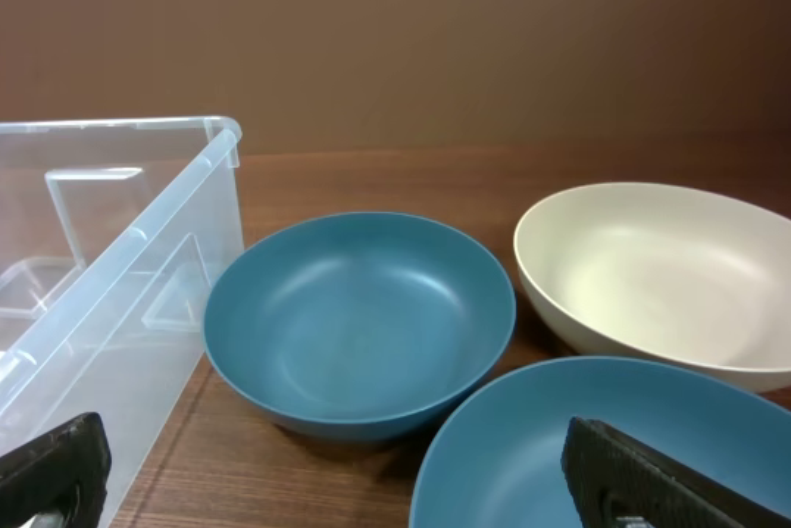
- the blue bowl seen at [360, 308] distance (gripper tips): 275 millimetres
- end effector approach distance the cream bowl seen at [671, 274]: 262 millimetres
- remaining stroke from fingertips to the container seen at [80, 211]: 316 millimetres
- the cream bowl seen at [671, 274] side relative to gripper (left/right): Right
